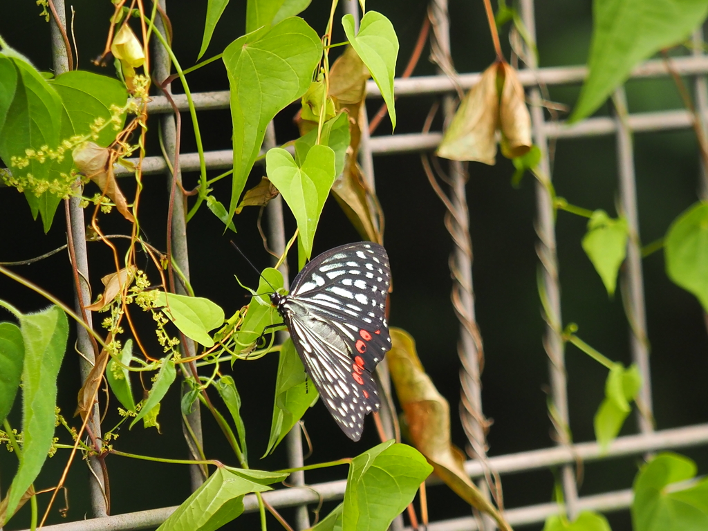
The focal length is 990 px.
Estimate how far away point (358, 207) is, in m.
0.41
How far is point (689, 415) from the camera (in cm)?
56.1
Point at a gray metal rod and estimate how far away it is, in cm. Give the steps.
Pixel: (635, 263)
Opposite edges: (620, 87), (646, 433)
Size in pixels = √((646 − 620)² + (433 − 87)²) = 347 px
Physical size ≈ 16.5 cm
Depth = focal length × physical size / size in pixels = 990 × 16.5 / 347 = 47.1 cm
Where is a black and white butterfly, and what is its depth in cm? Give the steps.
Pixel: (341, 328)
Opposite edges: (338, 247), (347, 435)
Size in pixels = √((347 − 338)² + (435 − 247)²) = 188 px
Physical size ≈ 7.2 cm
Depth = focal length × physical size / size in pixels = 990 × 7.2 / 188 = 37.9 cm
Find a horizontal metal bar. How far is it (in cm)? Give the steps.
Pixel: (434, 140)
Opposite edges: (115, 169), (688, 118)
Size in pixels = √((688 − 115)² + (169 − 118)²) = 575 px
Physical size ≈ 25.4 cm
Depth = focal length × physical size / size in pixels = 990 × 25.4 / 575 = 43.7 cm
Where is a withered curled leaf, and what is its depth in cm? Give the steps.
Pixel: (490, 119)
Opposite edges: (463, 160), (518, 77)
Size in pixels = √((518 − 463)² + (160 − 77)²) = 100 px
Physical size ≈ 4.3 cm
Depth = focal length × physical size / size in pixels = 990 × 4.3 / 100 = 42.6 cm
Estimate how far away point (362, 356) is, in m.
0.38
